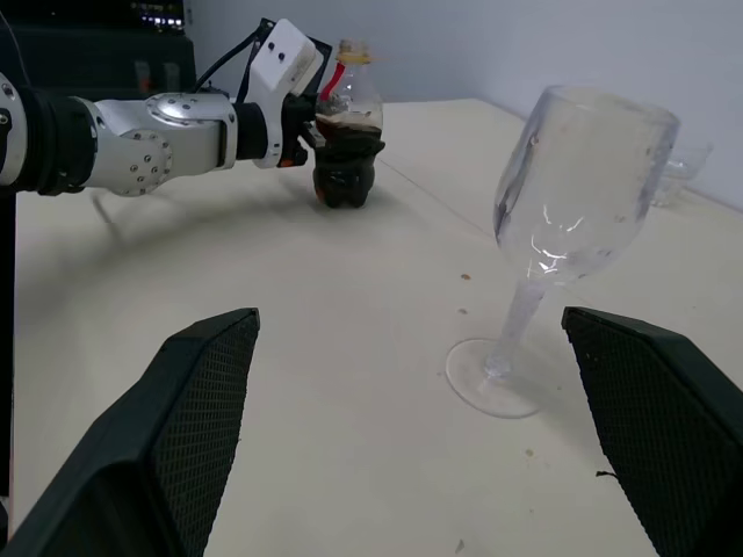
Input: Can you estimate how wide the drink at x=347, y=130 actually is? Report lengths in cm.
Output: roughly 6.2 cm
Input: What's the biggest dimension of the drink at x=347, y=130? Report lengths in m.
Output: It's 0.148 m long.
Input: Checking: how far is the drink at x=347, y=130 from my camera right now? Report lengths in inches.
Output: It's 16.1 in away.
